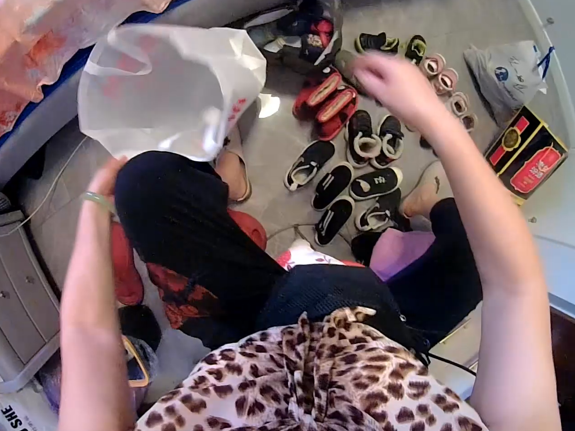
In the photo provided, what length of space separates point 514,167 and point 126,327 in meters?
1.695

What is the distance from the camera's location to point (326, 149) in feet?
2.555

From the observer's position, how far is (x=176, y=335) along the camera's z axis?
868 millimetres

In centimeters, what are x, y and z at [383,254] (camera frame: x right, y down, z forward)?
(28.5, 11.7, 79.0)

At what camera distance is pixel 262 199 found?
81.9cm

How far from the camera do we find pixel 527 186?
75.8 centimetres

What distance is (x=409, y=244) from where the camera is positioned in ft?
2.708

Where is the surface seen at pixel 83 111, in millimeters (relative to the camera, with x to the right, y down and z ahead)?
(-429, -214, 436)

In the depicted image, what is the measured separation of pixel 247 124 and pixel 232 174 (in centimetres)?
19.6

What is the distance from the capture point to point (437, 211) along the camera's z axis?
631 millimetres

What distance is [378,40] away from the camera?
2.371ft

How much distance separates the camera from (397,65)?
0.955ft

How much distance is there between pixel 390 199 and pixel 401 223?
0.321ft

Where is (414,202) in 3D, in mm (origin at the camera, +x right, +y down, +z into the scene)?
(384, -39, 781)

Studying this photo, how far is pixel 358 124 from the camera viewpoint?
74.1 cm
